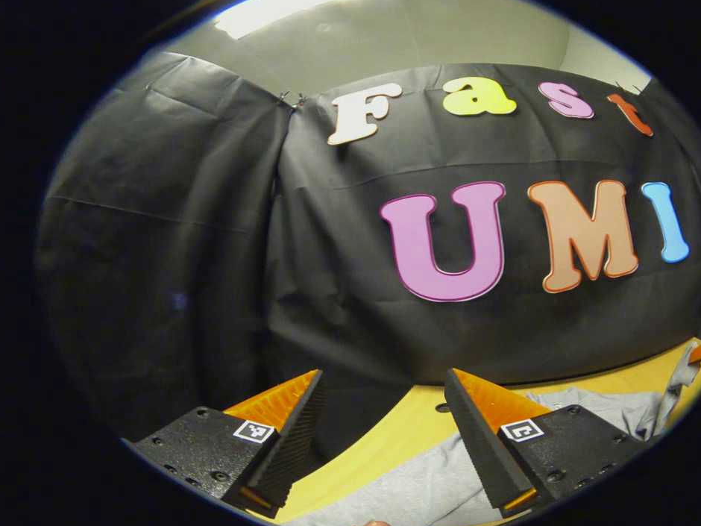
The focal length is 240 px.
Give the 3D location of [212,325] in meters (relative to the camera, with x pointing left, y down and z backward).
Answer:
(0.347, 0.169, -0.500)

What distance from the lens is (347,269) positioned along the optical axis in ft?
2.220

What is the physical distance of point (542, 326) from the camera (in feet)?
1.371

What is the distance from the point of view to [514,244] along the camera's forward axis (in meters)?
0.457

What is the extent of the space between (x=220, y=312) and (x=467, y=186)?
2.364 feet

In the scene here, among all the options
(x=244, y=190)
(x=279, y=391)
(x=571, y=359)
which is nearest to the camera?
(x=279, y=391)

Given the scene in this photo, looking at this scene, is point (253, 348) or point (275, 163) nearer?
point (253, 348)

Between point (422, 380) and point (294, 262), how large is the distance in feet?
1.848

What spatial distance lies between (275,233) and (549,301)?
2.674ft

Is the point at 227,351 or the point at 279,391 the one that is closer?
the point at 279,391

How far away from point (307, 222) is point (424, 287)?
0.419 metres

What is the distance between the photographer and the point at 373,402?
621 mm

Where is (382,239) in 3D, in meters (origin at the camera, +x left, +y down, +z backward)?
(-0.088, -0.072, -0.647)

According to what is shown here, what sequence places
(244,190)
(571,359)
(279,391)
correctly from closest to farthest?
(279,391) → (571,359) → (244,190)

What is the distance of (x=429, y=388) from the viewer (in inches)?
23.26

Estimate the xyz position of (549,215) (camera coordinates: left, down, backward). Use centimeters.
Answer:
(-46.8, -13.4, -41.4)

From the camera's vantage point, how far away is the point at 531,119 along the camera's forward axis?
43.9 cm

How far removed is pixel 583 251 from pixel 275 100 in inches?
49.28

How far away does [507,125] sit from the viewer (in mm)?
483

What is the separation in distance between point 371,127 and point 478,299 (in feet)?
2.304

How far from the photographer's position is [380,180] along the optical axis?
0.663m

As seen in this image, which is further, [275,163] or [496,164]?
[275,163]

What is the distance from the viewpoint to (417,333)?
0.585 m
